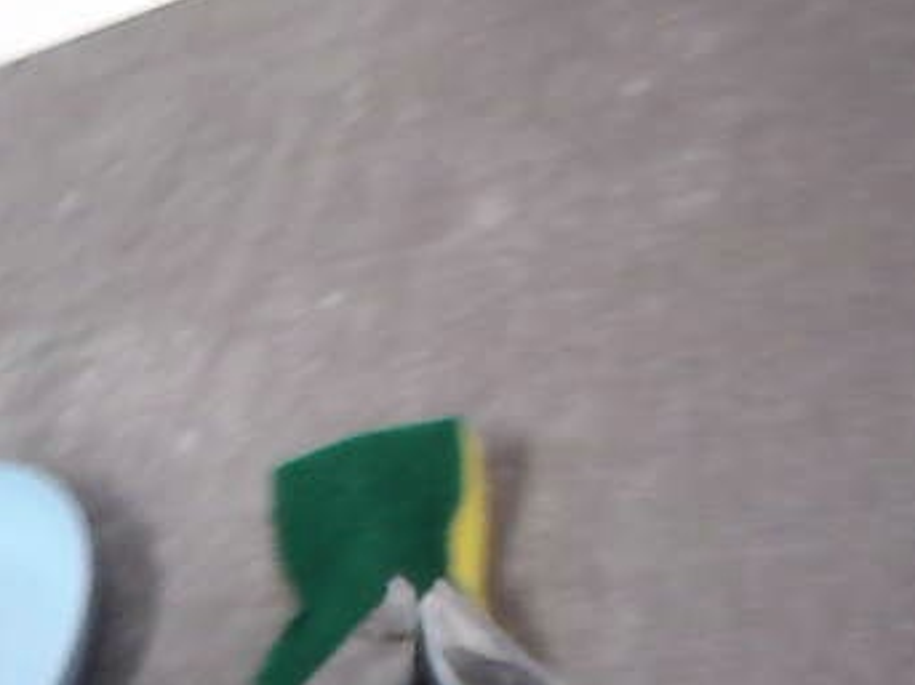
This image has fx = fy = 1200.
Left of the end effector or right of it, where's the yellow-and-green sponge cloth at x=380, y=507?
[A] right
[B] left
[B]

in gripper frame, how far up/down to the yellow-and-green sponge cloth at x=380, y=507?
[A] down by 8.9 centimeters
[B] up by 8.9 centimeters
[A]

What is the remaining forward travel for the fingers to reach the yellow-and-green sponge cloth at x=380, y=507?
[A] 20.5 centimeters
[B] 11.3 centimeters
[A]

